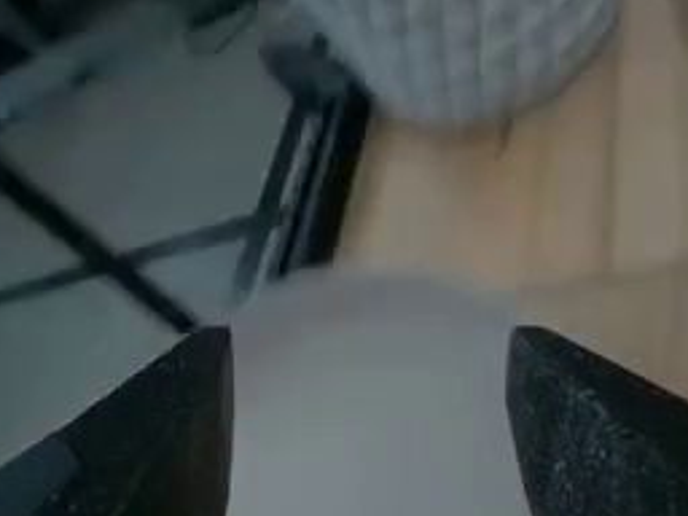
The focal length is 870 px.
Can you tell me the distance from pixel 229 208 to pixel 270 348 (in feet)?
6.24

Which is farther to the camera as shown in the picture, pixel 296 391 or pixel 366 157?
pixel 366 157

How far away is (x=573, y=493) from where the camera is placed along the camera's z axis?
89 mm

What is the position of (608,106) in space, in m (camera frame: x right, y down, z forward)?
(0.105, -0.061, 0.349)

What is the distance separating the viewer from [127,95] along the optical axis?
9.813 feet

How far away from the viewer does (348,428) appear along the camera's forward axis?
259mm

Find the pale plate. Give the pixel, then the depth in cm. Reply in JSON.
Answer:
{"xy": [366, 511], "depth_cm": 24.2}

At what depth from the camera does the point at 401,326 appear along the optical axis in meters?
0.25

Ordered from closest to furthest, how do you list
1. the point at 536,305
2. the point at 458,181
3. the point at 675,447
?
the point at 675,447 → the point at 536,305 → the point at 458,181

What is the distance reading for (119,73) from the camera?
314.9 centimetres

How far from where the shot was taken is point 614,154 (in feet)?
1.09

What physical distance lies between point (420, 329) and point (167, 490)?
0.17 m

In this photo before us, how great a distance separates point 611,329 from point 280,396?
3.98 inches

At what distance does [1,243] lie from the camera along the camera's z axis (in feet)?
9.49

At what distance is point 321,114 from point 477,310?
228 millimetres

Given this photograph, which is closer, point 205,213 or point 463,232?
point 463,232

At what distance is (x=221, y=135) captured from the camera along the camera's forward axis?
2.41 metres

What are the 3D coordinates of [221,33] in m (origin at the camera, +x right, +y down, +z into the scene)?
(-0.404, -0.741, 2.826)
